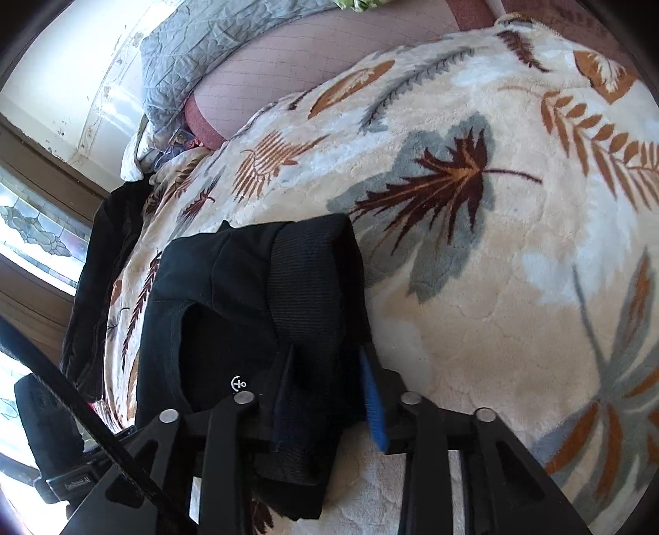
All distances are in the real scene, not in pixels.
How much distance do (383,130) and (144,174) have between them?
85.4 cm

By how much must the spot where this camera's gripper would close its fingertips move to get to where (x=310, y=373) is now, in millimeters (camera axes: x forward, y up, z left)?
(-16, -6, 8)

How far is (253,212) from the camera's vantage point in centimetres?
26.0

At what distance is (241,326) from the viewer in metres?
0.136

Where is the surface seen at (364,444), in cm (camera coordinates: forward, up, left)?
(10.9, -8.2, -2.0)

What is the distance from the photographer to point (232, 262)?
0.143 meters

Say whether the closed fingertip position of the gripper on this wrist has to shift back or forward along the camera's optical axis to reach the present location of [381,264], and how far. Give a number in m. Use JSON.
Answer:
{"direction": "forward", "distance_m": 0.022}

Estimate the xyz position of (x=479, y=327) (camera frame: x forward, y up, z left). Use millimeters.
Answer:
(103, -21, -73)

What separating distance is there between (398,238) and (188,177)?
0.598 m

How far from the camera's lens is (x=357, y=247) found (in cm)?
14.3

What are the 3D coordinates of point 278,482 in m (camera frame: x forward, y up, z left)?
(0.103, -0.106, 0.025)

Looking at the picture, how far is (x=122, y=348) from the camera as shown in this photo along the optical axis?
346 mm

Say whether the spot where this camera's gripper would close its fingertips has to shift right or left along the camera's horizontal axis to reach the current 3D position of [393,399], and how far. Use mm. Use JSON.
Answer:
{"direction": "right", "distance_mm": 22}

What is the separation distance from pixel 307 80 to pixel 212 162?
0.274m

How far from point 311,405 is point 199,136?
72.3 centimetres

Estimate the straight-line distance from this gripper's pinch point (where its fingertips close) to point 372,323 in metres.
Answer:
0.030

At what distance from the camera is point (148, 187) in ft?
2.255

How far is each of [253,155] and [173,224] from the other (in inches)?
9.04

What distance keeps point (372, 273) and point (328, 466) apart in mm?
115

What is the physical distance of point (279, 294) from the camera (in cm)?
12.8

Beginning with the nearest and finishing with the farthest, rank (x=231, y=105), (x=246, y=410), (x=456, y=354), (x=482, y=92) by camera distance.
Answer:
(x=246, y=410), (x=456, y=354), (x=482, y=92), (x=231, y=105)

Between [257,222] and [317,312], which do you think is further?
[257,222]

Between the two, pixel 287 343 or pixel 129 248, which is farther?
pixel 129 248

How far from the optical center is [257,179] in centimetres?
29.4

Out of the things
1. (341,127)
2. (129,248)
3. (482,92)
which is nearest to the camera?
(482,92)

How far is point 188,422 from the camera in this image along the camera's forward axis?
0.221ft
